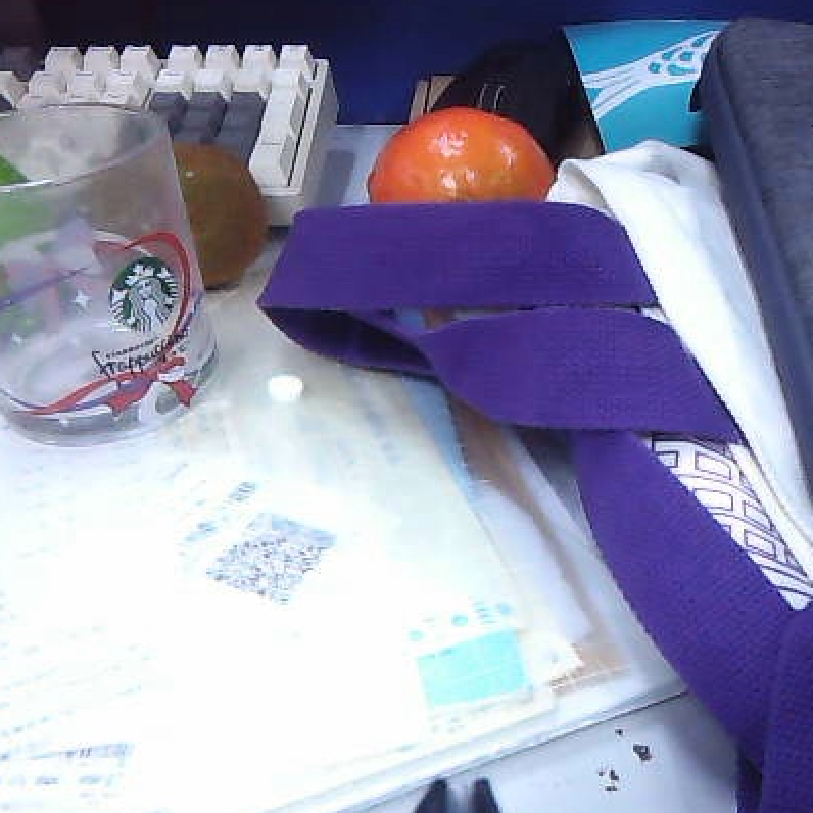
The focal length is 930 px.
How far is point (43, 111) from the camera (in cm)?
30.3
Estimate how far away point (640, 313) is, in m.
0.268
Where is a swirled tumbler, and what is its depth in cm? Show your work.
Pixel: (72, 266)
Edge pixels: (18, 111), (100, 440)
Size in the image = sqrt((100 - 18)**2 + (440 - 111)**2) = 339 px
True size ~ 10.9 cm
Depth = focal length * true size / size in the image = 930 * 10.9 / 339 = 29.9 cm
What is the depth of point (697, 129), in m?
0.447
